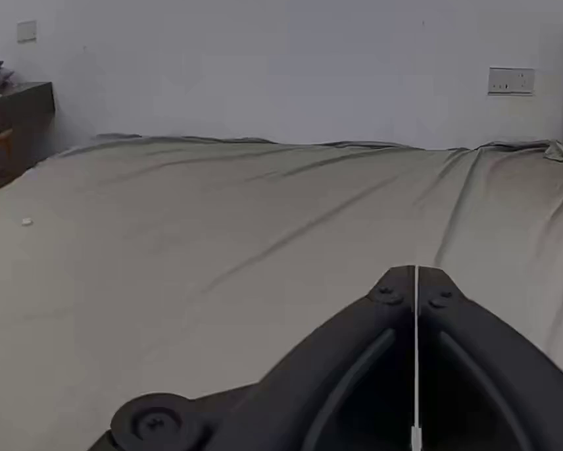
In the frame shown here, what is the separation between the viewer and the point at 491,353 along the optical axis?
68mm

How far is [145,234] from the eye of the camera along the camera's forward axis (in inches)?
34.10

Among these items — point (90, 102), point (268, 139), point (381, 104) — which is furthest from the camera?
point (90, 102)

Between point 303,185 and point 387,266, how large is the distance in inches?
16.61

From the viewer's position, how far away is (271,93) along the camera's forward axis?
1.305 m

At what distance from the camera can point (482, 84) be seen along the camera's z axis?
1082 millimetres

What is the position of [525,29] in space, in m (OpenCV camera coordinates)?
(0.802, -0.644, 0.935)

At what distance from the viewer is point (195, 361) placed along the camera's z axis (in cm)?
54.6

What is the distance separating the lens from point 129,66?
141.1 centimetres

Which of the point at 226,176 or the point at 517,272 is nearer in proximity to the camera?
the point at 517,272

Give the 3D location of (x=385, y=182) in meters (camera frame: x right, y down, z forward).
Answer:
(0.286, -0.116, 1.012)

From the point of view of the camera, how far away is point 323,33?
1.146 meters

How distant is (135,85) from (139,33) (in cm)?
21.2

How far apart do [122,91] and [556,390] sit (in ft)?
5.551

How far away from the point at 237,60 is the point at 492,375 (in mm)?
1374

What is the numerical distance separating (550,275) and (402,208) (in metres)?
0.393

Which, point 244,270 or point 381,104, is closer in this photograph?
point 244,270

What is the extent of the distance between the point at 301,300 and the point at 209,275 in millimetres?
188

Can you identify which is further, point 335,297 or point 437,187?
point 437,187

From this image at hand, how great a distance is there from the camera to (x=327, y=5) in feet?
3.590

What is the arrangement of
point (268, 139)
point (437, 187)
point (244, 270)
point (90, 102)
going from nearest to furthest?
point (244, 270) < point (437, 187) < point (268, 139) < point (90, 102)

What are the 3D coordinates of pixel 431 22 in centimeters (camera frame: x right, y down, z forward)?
(47.1, -66.1, 102.5)

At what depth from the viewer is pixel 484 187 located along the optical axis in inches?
35.69
